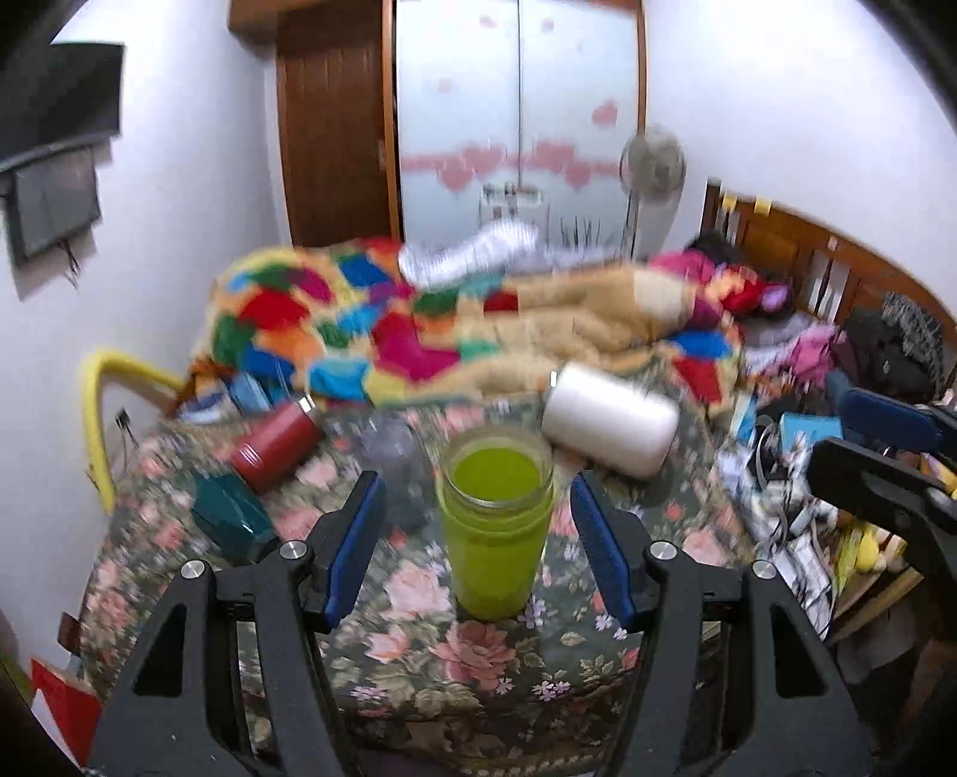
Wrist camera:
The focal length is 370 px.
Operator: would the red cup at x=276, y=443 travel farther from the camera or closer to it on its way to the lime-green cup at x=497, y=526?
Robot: Closer.
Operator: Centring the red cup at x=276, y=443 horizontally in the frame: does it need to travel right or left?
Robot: Right.
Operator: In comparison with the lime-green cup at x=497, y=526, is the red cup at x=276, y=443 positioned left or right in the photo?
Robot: Left.
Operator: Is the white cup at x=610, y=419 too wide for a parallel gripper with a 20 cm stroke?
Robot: Nope.
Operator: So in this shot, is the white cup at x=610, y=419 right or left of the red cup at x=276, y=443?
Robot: Right.
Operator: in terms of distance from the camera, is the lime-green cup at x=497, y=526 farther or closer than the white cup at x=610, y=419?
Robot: Closer.
